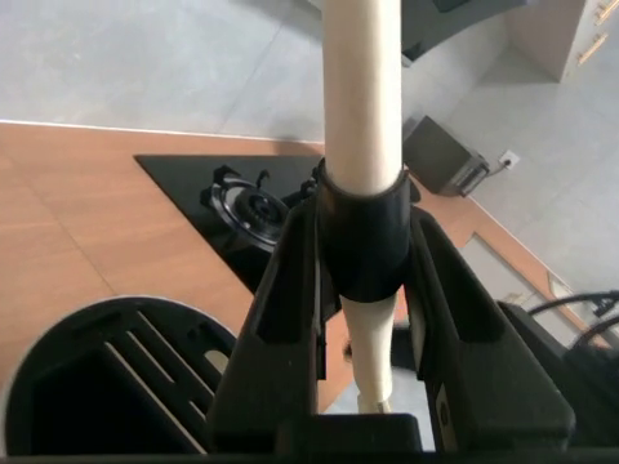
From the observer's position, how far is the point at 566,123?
144.5 centimetres

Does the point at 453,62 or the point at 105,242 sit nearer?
the point at 105,242

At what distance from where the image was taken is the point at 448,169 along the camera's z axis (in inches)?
55.13

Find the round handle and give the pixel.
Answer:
[361, 92]

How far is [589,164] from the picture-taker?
1.427 m

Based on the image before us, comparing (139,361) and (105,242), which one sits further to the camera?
(105,242)

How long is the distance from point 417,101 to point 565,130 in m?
0.575

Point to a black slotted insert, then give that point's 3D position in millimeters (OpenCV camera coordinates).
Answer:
(125,373), at (-94, 72, 219)

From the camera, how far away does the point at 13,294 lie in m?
0.383

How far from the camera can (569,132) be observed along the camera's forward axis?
144.5 cm

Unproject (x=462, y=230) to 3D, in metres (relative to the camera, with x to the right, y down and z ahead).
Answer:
(0.482, -0.006, 1.309)

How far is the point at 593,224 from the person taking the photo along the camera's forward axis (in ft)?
4.760

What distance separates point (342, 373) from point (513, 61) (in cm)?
143.1

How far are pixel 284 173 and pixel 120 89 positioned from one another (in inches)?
13.24

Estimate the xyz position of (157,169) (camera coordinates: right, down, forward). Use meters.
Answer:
(-0.214, -0.089, 0.612)

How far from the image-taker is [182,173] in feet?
2.100

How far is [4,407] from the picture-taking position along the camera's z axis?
0.177 m

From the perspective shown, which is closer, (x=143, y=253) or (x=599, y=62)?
(x=143, y=253)

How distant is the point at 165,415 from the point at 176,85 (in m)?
0.537
